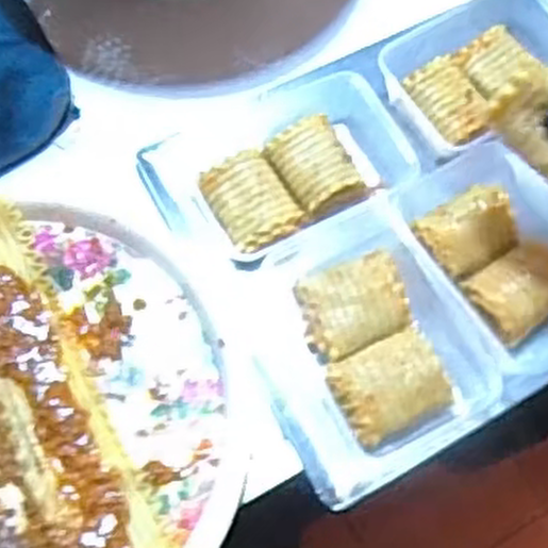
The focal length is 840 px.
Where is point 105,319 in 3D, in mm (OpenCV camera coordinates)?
(-129, 34, 653)

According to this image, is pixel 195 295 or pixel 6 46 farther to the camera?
pixel 6 46

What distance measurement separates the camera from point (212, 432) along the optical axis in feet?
2.05

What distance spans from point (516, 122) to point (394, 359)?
19.3 centimetres

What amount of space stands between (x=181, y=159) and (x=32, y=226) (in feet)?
0.44

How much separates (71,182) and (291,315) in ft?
0.69

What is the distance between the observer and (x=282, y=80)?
74.5cm

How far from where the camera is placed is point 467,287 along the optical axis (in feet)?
2.11

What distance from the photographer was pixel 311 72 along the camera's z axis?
74.1 cm

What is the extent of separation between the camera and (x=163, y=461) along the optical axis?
2.014ft

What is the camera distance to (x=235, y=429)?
62.6cm

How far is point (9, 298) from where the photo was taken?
0.65 metres

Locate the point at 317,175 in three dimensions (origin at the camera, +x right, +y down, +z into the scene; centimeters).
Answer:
(3.6, -8.1, 67.9)

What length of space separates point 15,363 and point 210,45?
32.9 cm

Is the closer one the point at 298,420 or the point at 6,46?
the point at 298,420

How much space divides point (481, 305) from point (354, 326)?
9.8cm

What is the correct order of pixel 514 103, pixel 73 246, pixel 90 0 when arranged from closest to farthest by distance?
pixel 514 103 < pixel 73 246 < pixel 90 0

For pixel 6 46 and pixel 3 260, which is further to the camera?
pixel 6 46

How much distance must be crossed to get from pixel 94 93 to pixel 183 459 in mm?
325

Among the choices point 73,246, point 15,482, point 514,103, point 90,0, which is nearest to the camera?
point 514,103

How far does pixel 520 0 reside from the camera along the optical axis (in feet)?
2.43

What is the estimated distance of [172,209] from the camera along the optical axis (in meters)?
0.69

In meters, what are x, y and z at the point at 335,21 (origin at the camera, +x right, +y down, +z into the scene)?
(0.059, -0.242, 0.786)
